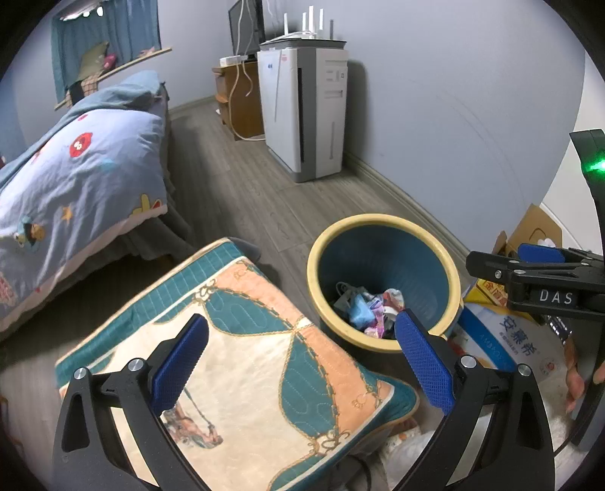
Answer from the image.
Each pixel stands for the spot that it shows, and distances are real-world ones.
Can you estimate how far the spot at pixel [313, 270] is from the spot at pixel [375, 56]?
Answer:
around 78.2 cm
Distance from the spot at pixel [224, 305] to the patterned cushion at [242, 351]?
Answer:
around 8.0 cm
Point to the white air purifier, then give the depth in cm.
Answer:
[306, 109], 72.6 cm
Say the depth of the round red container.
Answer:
No round red container in view, so I can't say.
